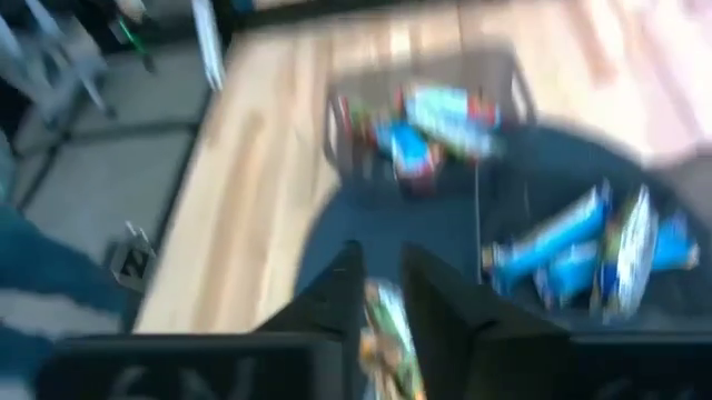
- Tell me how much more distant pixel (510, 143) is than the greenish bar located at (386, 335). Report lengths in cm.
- Seen from the camera, pixel (510, 143) lies further off than the greenish bar located at (386, 335) by about 9 centimeters.
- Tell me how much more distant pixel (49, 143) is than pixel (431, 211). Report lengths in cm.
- Seen from the camera, pixel (49, 143) lies further off than pixel (431, 211) by about 166 centimeters.
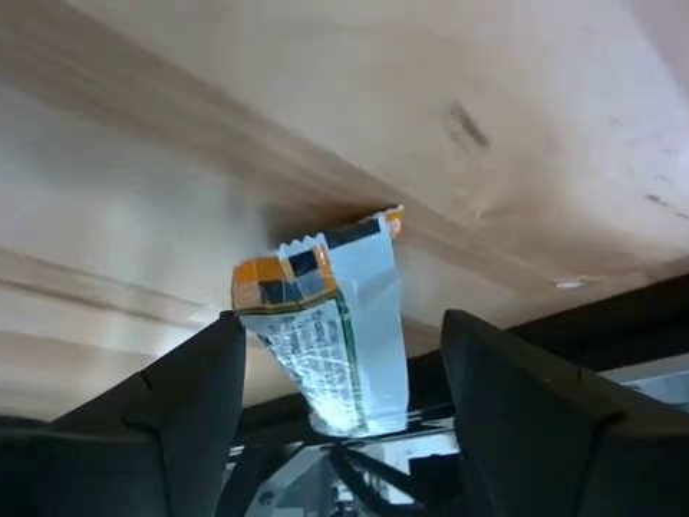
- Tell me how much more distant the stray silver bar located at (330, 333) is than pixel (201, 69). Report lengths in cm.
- Seen from the camera, the stray silver bar located at (330, 333) lies further off than pixel (201, 69) by about 4 centimeters.
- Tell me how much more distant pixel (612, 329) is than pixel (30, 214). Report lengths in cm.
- Seen from the camera, pixel (612, 329) lies further off than pixel (30, 214) by about 6 centimeters.
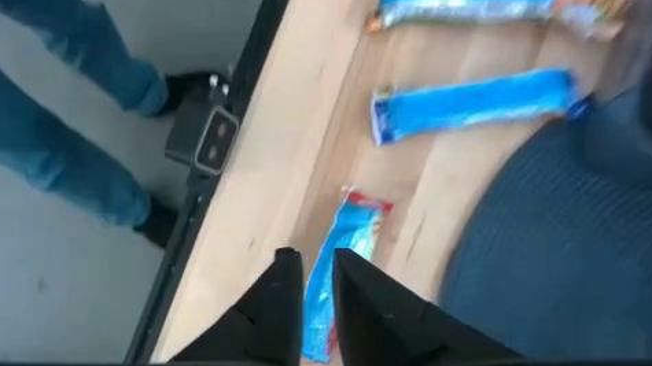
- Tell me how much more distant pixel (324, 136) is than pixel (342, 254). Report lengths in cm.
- Seen from the camera, pixel (324, 136) lies further off than pixel (342, 254) by about 24 centimeters.
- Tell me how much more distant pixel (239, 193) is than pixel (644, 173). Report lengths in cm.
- Seen from the camera, pixel (239, 193) lies further off than pixel (644, 173) by about 6 centimeters.
